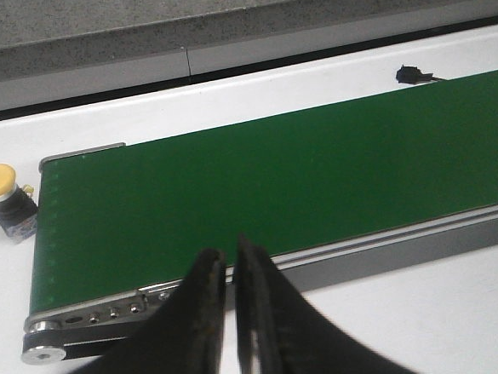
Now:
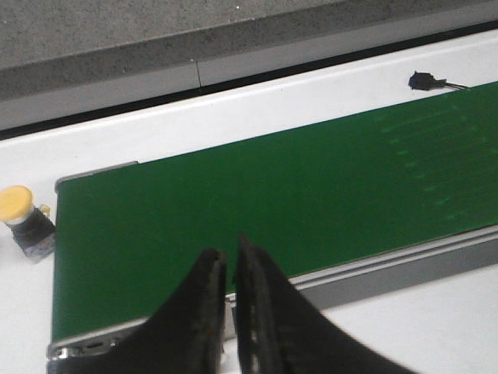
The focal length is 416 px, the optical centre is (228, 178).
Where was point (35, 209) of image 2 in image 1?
[18, 188]
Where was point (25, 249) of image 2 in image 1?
[6, 228]
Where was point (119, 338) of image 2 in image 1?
[99, 313]
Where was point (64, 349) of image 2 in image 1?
[42, 322]
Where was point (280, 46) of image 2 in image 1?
[270, 37]
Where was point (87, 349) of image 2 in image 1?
[66, 323]
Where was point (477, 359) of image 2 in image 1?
[458, 342]
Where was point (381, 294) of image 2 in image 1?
[364, 278]
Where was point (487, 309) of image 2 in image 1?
[468, 293]
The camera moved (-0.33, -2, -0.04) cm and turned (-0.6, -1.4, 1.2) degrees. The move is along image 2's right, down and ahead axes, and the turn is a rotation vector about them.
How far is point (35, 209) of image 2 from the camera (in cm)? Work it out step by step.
Same point in image 1: (18, 188)
Lens distortion: small
Corrected for the turn = (18, 188) rotated by (0.6, 1.4, -1.2) degrees = (31, 188)
Shift in y = 188 - 209 = -21 px
Pixels from centre = 188 - 178 = 10 px
Depth = (focal length * move down - pixels from centre * move ahead) / shift = (416 * (-2) - 10 * (-0.04)) / (-21) = (-832 - (-0.4)) / (-21) = -831.6 / (-21) = 39.6 cm
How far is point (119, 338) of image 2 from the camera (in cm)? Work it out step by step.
Same point in image 1: (99, 313)
Lens distortion: small
Corrected for the turn = (99, 313) rotated by (0.6, 1.4, -1.2) degrees = (113, 310)
Shift in y = 310 - 338 = -28 px
Pixels from centre = 310 - 178 = 132 px
Depth = (focal length * move down - pixels from centre * move ahead) / shift = (416 * (-2) - 132 * (-0.04)) / (-28) = (-832 - (-5.28)) / (-28) = -826.72 / (-28) = 29.5 cm
